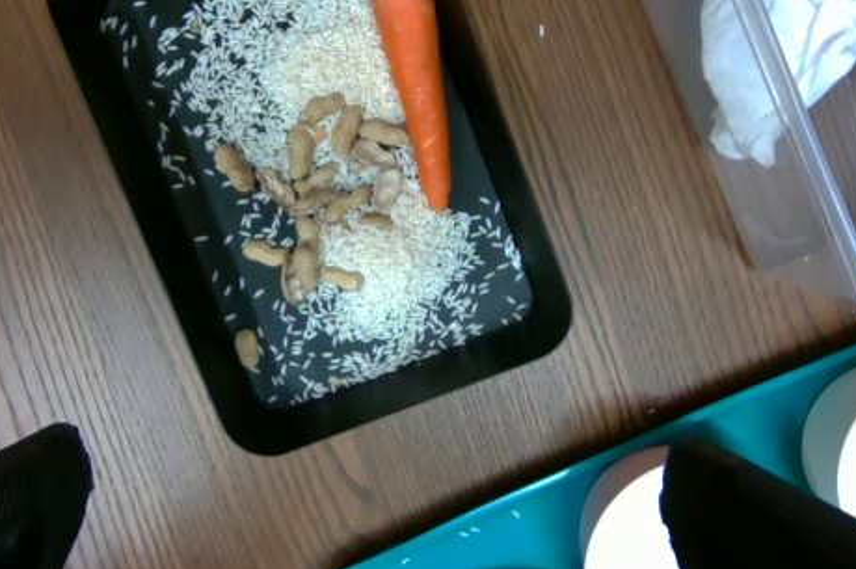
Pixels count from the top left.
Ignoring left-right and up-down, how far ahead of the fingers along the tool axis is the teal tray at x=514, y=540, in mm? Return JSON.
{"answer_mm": 167}
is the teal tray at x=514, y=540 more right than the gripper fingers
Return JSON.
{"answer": true}
